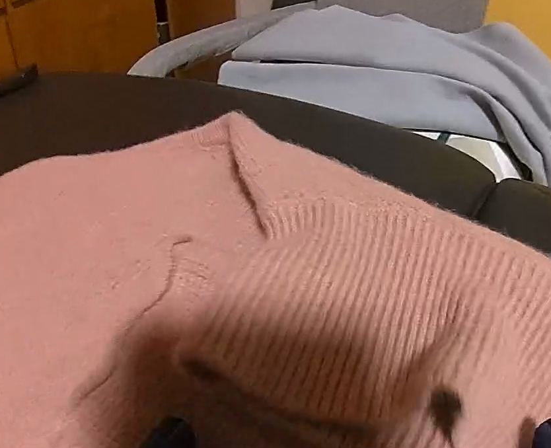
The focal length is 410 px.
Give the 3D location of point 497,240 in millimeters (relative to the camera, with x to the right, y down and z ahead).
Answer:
(88, 4, 145)

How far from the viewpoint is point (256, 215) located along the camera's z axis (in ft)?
0.629

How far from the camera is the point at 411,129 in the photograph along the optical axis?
50.7 cm

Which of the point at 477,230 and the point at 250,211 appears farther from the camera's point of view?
the point at 250,211

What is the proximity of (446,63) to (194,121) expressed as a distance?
1.237 ft

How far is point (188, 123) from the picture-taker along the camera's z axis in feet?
1.086

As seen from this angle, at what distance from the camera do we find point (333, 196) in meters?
0.176

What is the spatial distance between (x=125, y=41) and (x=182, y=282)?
3.482 ft

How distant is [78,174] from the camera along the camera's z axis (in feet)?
0.814

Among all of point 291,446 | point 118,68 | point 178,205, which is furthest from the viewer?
point 118,68

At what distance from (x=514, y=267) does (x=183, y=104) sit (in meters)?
0.321

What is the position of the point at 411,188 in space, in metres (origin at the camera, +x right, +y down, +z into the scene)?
(0.082, -0.023, 0.238)

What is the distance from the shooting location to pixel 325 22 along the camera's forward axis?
65.9cm

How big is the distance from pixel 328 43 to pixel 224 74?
0.169 m

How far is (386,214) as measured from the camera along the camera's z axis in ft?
0.531

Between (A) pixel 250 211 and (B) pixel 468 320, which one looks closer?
(B) pixel 468 320

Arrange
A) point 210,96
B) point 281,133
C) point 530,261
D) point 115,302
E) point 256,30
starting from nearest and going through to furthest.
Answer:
point 530,261 → point 115,302 → point 281,133 → point 210,96 → point 256,30

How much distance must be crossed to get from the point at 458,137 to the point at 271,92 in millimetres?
270

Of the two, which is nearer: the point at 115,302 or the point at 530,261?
the point at 530,261

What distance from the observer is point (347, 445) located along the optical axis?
3.91 inches

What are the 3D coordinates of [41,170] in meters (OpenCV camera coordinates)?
(-0.169, -0.045, 0.257)

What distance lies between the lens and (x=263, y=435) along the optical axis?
0.108m

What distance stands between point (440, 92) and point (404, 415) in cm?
48.6
